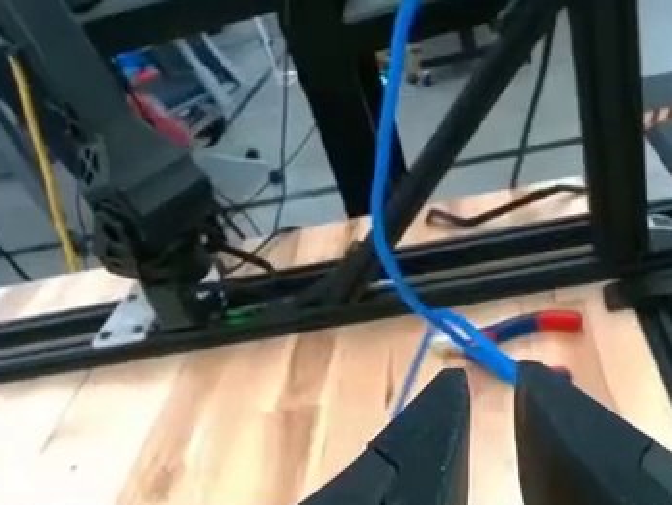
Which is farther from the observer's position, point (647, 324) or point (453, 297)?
point (453, 297)

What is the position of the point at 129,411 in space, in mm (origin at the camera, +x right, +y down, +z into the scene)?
(-154, 122, 500)

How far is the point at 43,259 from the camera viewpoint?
265.3cm

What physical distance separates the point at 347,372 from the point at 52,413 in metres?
0.245

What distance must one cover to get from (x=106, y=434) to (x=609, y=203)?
1.313ft

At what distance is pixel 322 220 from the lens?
2274 millimetres

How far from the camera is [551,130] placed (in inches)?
93.43

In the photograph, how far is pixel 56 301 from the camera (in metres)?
0.688

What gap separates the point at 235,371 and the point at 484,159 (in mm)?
1940

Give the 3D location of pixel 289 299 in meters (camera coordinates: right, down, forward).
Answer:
(-0.036, 0.039, 0.525)

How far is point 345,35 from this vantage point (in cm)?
80.3

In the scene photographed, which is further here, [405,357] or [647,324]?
[405,357]

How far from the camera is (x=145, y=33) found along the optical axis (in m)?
0.811

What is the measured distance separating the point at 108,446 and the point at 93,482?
1.29 inches

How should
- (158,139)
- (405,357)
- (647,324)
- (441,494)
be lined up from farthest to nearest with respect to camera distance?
(158,139), (405,357), (647,324), (441,494)

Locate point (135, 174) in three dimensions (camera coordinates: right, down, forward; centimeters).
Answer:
(-14.2, -5.6, 48.4)

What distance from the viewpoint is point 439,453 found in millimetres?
67

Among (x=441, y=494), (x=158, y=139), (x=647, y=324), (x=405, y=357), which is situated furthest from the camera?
(x=158, y=139)

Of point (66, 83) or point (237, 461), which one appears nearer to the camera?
point (237, 461)

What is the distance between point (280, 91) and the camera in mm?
3617

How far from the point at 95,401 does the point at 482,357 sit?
0.311 meters

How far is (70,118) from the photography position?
1.574 ft

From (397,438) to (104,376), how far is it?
521 mm
